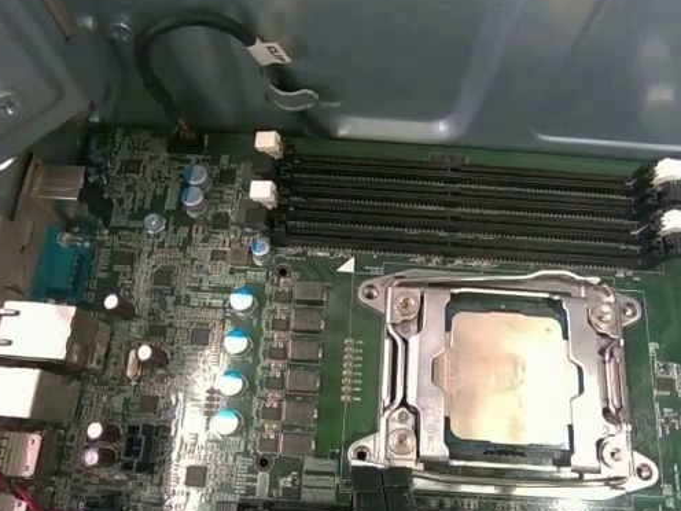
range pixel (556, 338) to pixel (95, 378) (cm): 15.8
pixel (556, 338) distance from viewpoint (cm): 18.3
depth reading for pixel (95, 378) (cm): 18.4
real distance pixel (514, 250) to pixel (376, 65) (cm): 8.2
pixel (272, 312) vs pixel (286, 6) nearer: pixel (286, 6)
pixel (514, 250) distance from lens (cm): 20.0
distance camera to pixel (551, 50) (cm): 16.9
